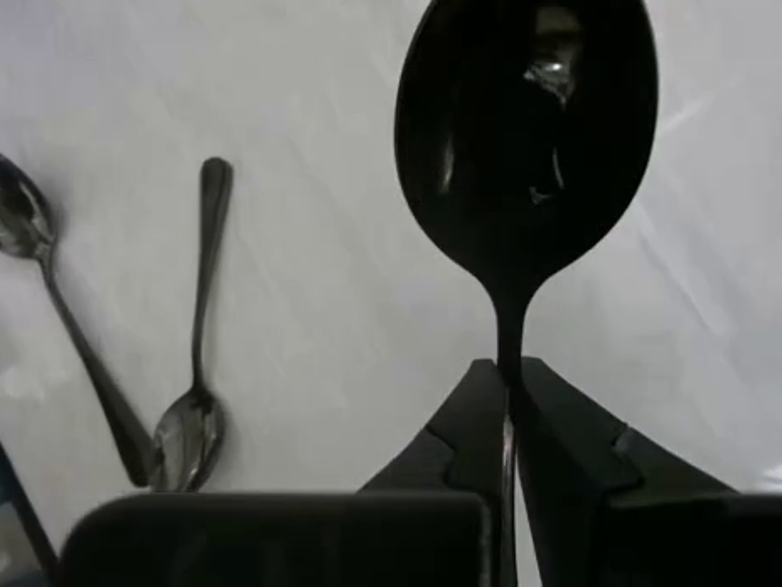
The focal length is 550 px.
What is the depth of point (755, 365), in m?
0.23
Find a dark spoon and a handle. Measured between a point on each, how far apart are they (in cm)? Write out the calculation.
Dark spoon: at (528, 96), depth ≈ 8.1 cm
Handle: at (128, 432), depth ≈ 28.4 cm
Gap across the image ≈ 20.9 cm
Depth gap = 28.4 − 8.1 = 20.3 cm
Total distance = √(gap across the image² + depth gap²) = √(20.9² + 20.3²) = 29.1 cm
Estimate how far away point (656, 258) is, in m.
0.24
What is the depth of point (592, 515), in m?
0.06
